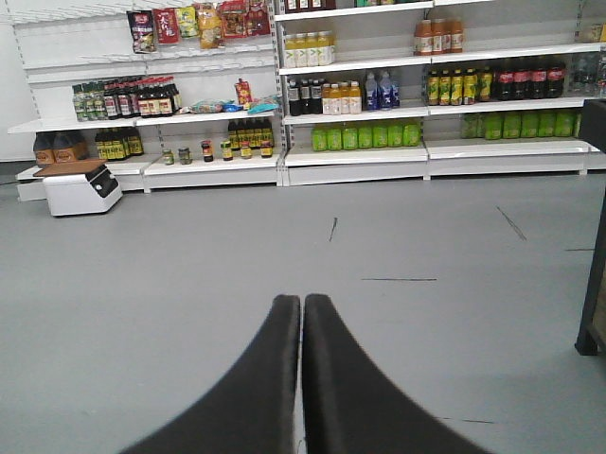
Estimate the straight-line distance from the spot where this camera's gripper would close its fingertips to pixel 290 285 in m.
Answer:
1.83

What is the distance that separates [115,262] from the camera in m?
2.26

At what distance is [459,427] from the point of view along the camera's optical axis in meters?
1.22

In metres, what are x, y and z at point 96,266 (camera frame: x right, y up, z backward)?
(-0.973, -0.256, -2.251)

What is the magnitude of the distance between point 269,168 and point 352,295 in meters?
1.42

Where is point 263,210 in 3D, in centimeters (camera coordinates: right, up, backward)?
(-21.3, 1.2, -270.8)

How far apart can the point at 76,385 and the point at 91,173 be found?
5.475ft

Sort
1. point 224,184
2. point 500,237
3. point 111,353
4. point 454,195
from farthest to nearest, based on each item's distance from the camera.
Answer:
1. point 224,184
2. point 454,195
3. point 500,237
4. point 111,353

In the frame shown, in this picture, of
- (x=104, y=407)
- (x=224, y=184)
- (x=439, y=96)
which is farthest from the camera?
(x=224, y=184)

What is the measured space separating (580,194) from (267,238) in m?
1.71

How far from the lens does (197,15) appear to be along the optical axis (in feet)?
10.02

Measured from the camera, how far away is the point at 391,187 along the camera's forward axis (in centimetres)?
288.5

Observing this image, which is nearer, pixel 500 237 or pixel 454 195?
pixel 500 237

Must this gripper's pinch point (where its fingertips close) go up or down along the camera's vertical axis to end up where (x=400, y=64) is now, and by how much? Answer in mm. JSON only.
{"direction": "up", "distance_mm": 919}

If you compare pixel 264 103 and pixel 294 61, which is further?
pixel 264 103

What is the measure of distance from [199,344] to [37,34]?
2726mm

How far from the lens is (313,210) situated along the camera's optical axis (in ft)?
8.67

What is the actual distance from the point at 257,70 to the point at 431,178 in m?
1.37

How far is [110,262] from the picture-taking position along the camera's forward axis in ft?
7.45

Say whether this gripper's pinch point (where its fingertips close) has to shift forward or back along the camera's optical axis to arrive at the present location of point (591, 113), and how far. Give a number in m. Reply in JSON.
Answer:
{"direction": "forward", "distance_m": 1.060}

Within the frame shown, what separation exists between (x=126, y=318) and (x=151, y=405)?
50.8cm

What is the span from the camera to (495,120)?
2987mm

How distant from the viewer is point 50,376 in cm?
154.2

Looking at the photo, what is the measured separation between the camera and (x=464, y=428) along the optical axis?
121.6 cm

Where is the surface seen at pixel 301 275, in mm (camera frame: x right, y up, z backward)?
(4, -269, -1988)

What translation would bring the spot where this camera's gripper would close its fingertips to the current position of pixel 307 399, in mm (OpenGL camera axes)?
(1, -10, 19)

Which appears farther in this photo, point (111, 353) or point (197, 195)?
point (197, 195)
